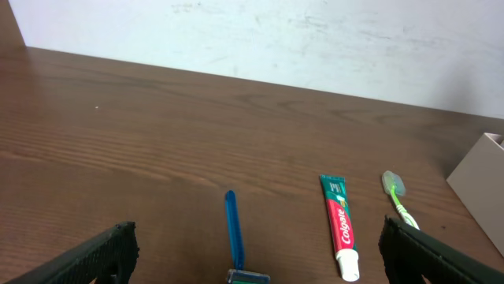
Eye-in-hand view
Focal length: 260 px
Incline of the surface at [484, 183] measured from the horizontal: 86 degrees
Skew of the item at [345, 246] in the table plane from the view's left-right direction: 86 degrees
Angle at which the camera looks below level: 36 degrees
